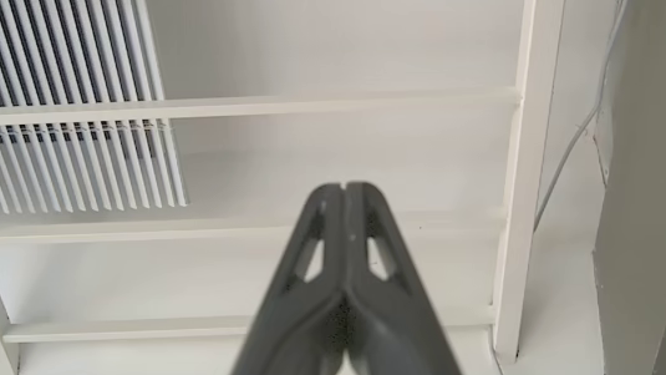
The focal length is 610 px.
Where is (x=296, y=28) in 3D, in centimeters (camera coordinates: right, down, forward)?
(-5.7, -26.2, 98.8)

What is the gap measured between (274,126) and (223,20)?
202 mm

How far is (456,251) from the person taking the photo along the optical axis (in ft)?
3.45

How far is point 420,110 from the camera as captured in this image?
41.13 inches

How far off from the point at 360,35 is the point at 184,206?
423 mm

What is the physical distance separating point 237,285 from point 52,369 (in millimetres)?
342

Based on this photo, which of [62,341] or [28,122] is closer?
[28,122]

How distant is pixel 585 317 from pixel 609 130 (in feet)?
1.05

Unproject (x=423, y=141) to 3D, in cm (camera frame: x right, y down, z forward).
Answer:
(16.3, -8.2, 107.6)

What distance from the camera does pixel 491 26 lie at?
98.2cm

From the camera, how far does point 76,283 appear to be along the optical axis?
1.05 m

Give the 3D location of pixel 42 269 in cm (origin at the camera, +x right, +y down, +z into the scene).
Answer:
(-50.2, 14.3, 105.9)

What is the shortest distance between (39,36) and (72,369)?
0.56m

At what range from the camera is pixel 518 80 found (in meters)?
0.78

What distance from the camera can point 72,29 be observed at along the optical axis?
791 mm

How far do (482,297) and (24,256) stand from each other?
2.593 ft

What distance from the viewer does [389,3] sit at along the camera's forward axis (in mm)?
964

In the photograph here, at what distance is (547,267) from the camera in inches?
41.39

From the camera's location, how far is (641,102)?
831mm
